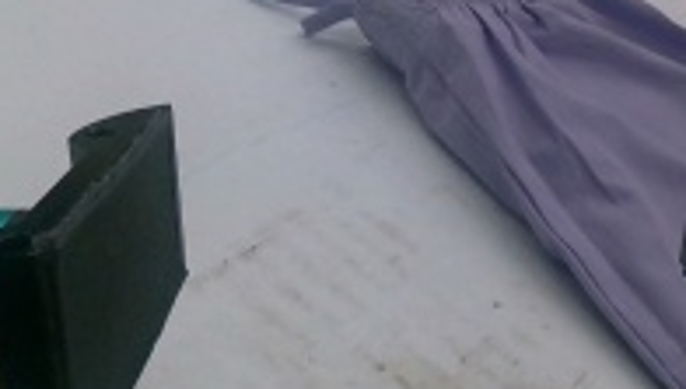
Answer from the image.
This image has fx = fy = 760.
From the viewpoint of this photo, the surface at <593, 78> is 329 millimeters away.
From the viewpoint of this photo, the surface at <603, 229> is 264 millimeters away.
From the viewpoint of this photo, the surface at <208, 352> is 211 millimeters away.
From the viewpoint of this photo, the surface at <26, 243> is 70 millimeters away.
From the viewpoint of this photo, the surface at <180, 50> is 312 millimeters away.
